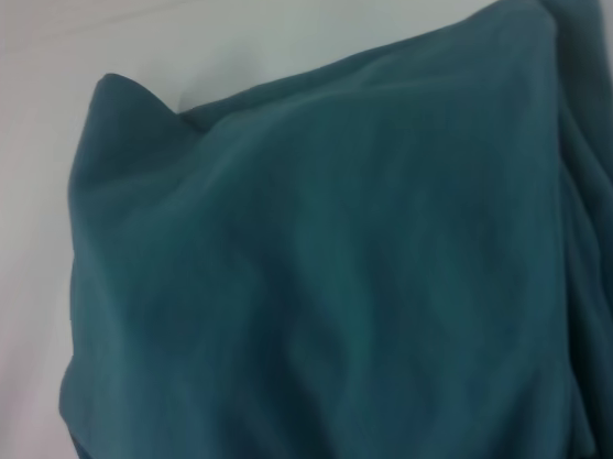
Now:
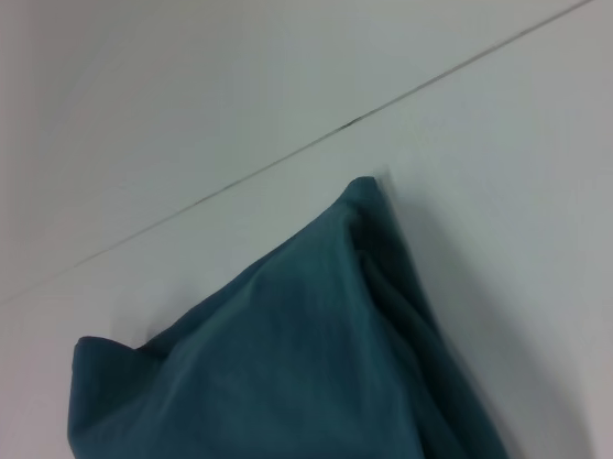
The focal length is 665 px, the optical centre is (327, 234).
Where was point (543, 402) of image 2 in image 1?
out of view
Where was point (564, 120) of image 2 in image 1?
out of view
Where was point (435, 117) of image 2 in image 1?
out of view
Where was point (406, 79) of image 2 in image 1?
out of view
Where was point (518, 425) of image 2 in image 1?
out of view
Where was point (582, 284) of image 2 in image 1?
out of view
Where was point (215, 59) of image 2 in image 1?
out of view
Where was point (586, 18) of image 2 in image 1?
out of view
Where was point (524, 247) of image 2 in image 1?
out of view
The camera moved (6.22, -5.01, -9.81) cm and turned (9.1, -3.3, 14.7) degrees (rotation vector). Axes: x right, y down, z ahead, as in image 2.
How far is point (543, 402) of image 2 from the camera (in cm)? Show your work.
Match in image 1: out of view, so can't triangulate
Depth ≈ 28.0 cm
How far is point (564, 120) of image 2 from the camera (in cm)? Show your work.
Match in image 1: out of view, so can't triangulate
Depth ≈ 31.1 cm
